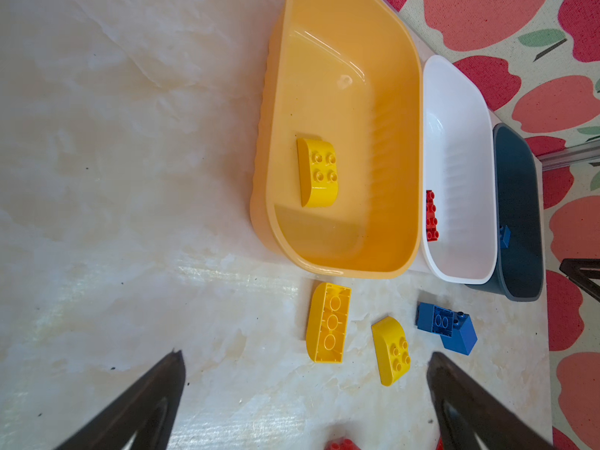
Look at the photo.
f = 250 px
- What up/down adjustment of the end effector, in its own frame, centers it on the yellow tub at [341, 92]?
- The gripper should go 80 mm up.
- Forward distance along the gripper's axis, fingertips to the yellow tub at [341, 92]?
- About 258 mm along the axis.
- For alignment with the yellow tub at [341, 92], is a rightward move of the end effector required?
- Yep.
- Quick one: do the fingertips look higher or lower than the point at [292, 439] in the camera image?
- The fingertips are higher in the camera image.
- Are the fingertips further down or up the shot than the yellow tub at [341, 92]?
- The fingertips are further down in the shot.
